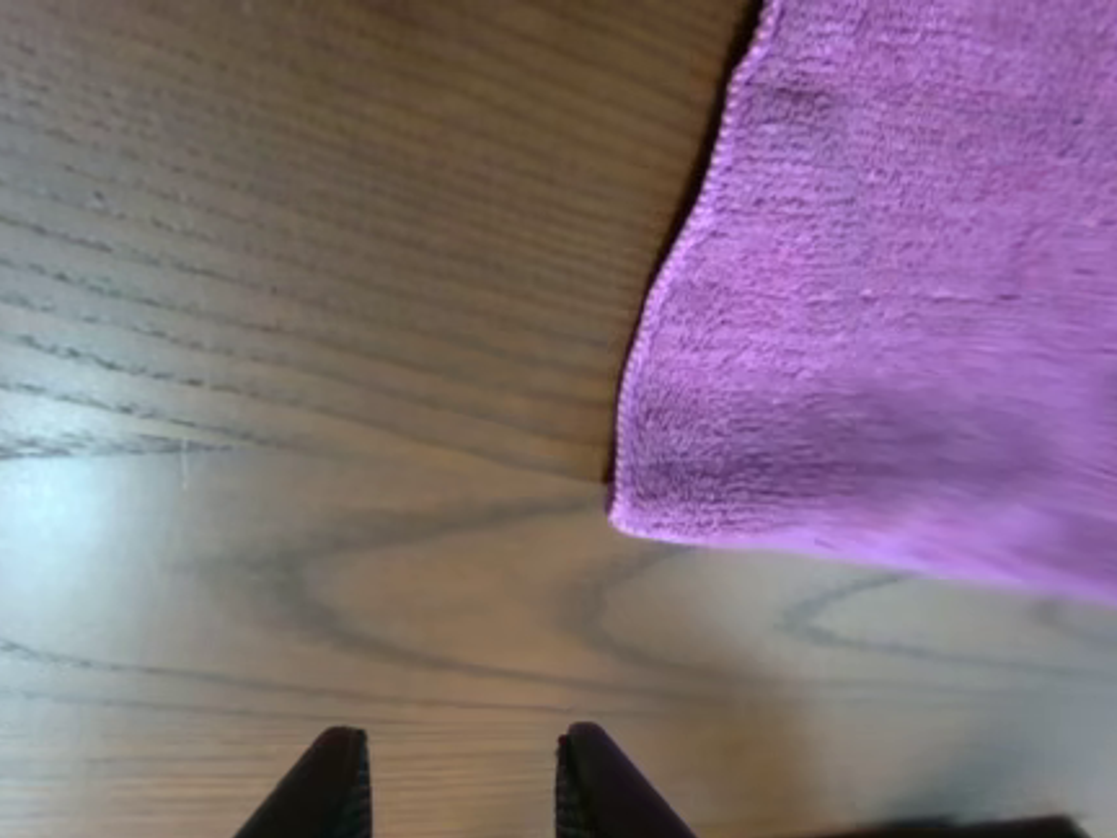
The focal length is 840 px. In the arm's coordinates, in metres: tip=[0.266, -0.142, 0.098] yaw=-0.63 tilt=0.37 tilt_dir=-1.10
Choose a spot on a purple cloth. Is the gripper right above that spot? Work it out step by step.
Purple cloth: at (945, 391)
Spot straight below the gripper: (280, 339)
Error right in the picture ≈ 0.198 m
Error up in the picture ≈ -0.046 m
Picture right, in the arm's axes = (cos(yaw), sin(yaw)) = (cos(-0.63), sin(-0.63)) = (0.808, -0.589)
Picture up, in the arm's axes = (-sin(yaw), cos(yaw)) = (0.589, 0.808)
Move = error right · picture right + error up · picture up = 0.198 · (0.808, -0.589) + (-0.046) · (0.589, 0.808) = (0.133, -0.154) m
Goal = tip + move = (0.266, -0.142) + (0.133, -0.154) = (0.399, -0.296) m
Distance to move = √(0.133² + (-0.154)²) = 0.203 m
Lined up (within 0.02 m)? 0.203 ≥ 0.02, so no
